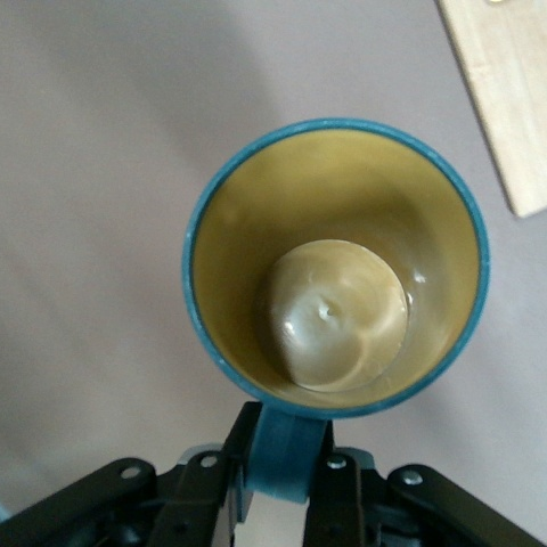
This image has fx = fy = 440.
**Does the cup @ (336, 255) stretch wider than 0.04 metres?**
yes

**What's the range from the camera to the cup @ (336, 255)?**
That's 20 centimetres.

